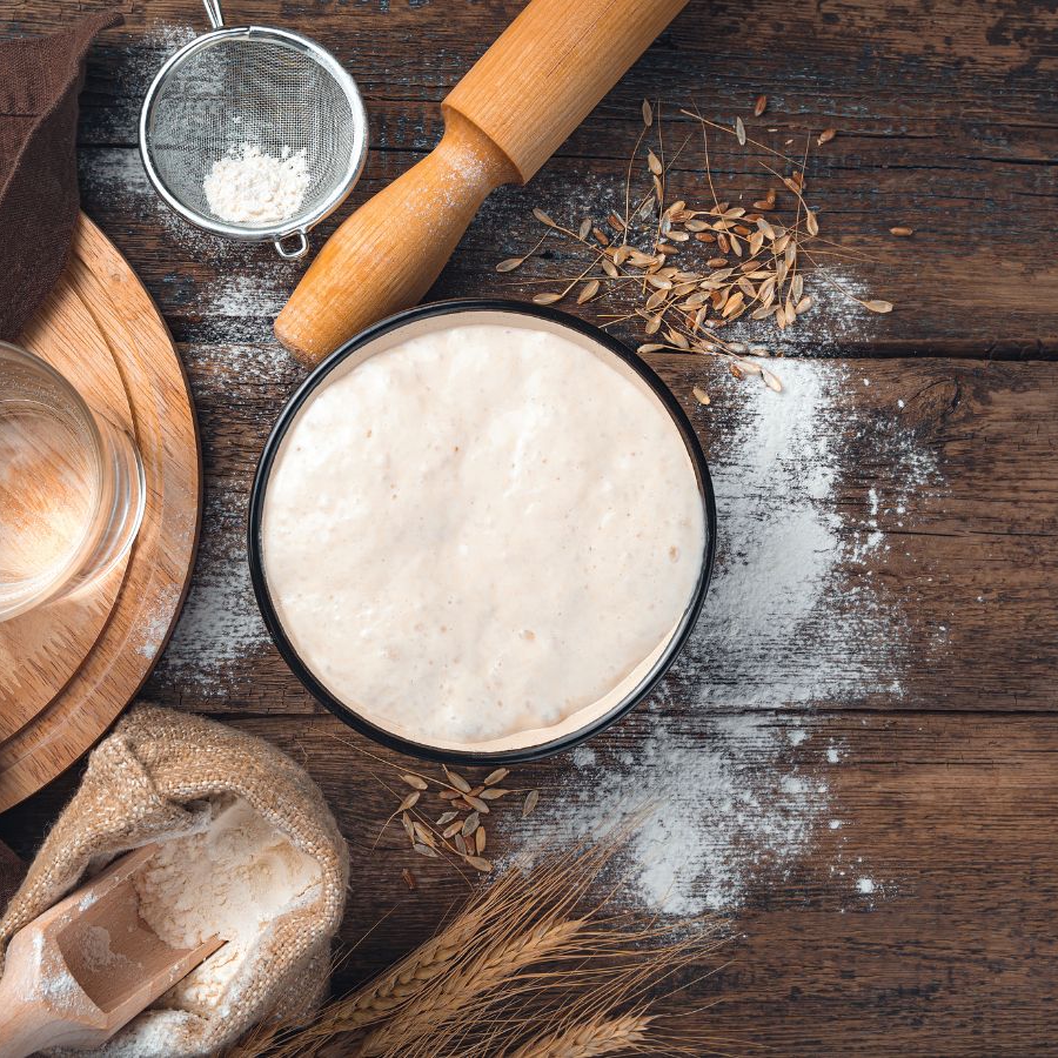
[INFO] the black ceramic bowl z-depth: 394 mm
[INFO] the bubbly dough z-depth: 387 mm
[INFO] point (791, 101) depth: 466 mm
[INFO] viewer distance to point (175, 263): 455 mm
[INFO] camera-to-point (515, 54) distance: 413 mm
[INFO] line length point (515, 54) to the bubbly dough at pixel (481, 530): 166 mm
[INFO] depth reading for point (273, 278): 455 mm
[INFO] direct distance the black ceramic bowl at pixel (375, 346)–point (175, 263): 105 mm
